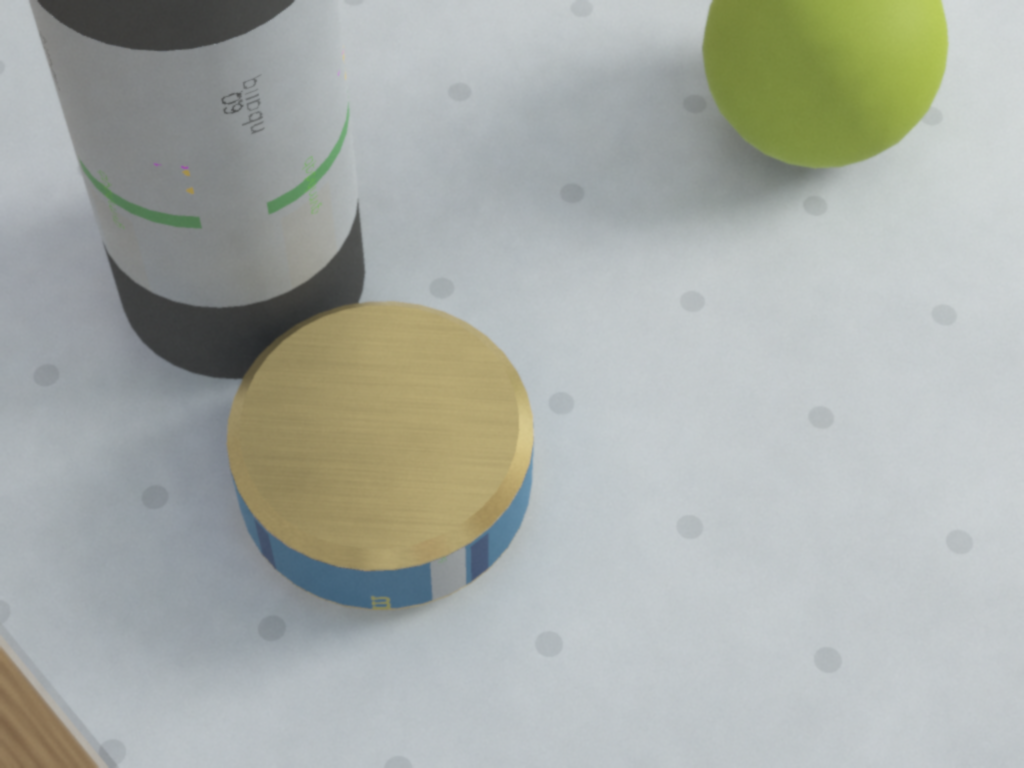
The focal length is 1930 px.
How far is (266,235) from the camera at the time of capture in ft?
1.706

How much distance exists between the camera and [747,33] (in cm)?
57.5

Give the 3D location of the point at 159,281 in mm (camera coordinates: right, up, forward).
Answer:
(-98, 29, 538)

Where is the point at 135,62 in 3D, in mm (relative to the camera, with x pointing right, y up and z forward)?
(-88, 76, 453)

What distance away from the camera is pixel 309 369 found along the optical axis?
53.9cm

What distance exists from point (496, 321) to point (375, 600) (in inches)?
4.08

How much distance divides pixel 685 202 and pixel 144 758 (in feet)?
0.788

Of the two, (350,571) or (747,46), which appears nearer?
(350,571)

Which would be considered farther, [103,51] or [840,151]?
[840,151]

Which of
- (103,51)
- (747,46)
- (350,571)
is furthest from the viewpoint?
(747,46)

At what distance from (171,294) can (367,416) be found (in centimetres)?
6.6

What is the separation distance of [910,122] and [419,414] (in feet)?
0.589

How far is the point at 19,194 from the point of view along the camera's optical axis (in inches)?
24.09

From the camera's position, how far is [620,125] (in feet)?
2.061

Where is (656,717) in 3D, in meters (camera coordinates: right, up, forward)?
(0.039, -0.091, 0.525)

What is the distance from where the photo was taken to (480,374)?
539mm

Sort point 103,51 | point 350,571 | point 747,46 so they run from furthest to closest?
point 747,46
point 350,571
point 103,51

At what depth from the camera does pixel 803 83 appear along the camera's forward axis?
569 mm

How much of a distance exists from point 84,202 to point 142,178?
4.84 inches

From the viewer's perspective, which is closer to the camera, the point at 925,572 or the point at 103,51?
the point at 103,51

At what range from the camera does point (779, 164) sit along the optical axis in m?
0.621

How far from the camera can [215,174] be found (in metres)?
0.491

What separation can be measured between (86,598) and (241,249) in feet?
0.358
